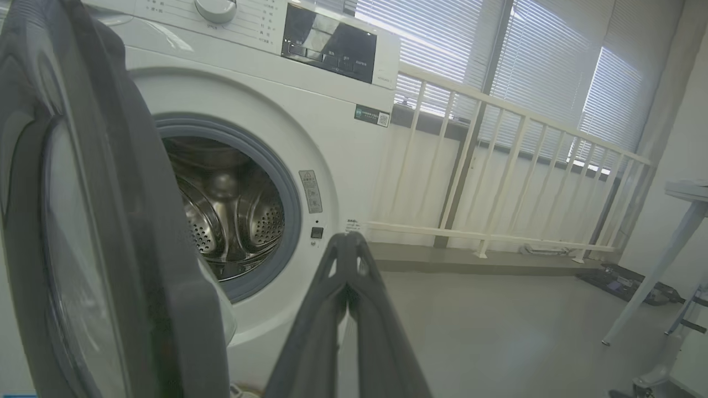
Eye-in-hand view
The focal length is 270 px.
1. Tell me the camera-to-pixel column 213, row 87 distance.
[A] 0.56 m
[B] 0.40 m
B
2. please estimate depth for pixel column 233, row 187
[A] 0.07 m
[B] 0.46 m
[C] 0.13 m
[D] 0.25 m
B
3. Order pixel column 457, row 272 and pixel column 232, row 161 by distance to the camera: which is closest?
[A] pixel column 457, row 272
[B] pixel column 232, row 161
B
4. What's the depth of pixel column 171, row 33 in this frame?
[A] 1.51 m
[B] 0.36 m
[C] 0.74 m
B
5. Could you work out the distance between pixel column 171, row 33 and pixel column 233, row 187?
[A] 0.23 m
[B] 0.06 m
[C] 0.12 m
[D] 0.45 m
A
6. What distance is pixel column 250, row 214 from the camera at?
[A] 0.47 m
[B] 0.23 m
A
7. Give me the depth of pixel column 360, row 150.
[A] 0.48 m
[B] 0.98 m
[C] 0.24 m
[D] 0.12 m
A
